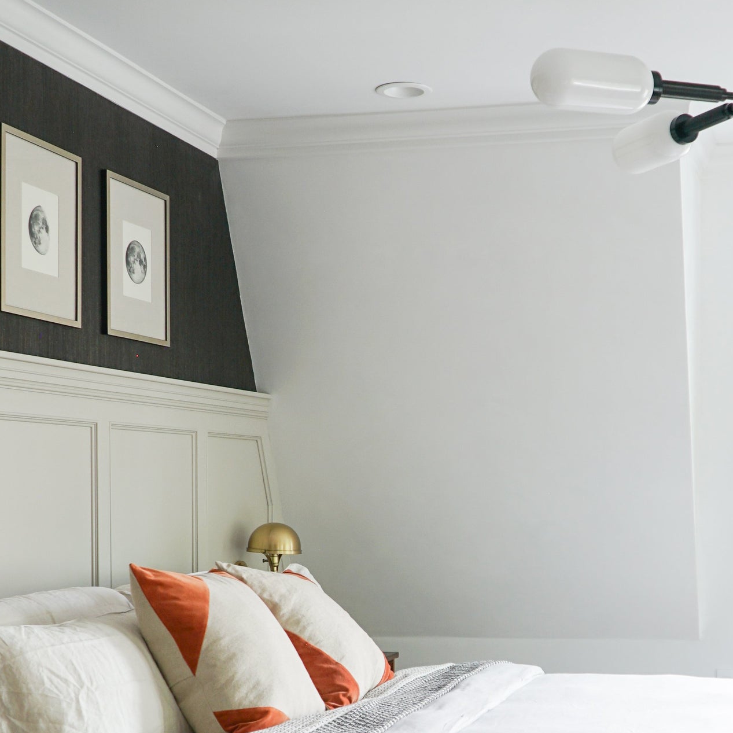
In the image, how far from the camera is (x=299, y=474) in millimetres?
4911

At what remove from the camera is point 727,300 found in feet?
15.7

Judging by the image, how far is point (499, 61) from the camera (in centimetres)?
361

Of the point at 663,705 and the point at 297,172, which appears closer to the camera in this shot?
the point at 663,705

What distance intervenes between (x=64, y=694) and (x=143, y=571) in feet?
1.44

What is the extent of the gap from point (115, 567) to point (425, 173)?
5.96ft

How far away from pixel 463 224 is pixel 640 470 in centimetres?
122

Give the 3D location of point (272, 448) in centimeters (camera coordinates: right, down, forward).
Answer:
(-39, 34, 490)

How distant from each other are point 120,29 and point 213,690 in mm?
1879

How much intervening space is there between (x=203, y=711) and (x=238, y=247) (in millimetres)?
2266

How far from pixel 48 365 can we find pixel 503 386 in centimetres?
192

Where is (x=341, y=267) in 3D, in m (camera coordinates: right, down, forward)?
(-0.10, -0.39, 4.57)

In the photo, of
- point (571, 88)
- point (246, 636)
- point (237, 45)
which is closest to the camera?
point (571, 88)

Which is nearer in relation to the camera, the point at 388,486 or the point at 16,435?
the point at 16,435

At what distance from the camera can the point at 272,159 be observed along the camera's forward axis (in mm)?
4453

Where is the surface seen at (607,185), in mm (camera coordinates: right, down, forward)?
(894, -668, 4183)

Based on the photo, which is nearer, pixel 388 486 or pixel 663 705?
pixel 663 705

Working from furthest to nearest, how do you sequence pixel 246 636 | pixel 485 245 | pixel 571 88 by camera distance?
pixel 485 245 > pixel 246 636 > pixel 571 88

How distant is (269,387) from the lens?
15.8 ft

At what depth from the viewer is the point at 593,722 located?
284 centimetres

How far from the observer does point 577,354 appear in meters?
4.45

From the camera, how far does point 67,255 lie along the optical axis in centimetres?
346

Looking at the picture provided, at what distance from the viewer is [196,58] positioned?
11.9ft
